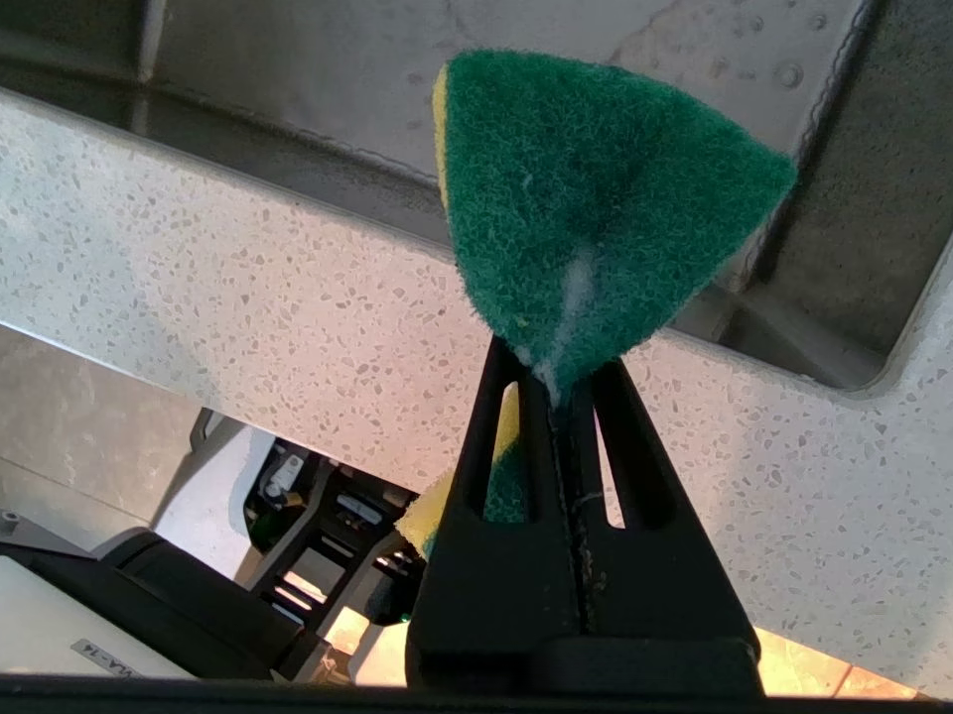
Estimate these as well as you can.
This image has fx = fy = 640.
Width of the sponge at (591,197) please. About 4.4 cm
Estimate the camera's range to the sponge at (591,197). About 10.0 cm
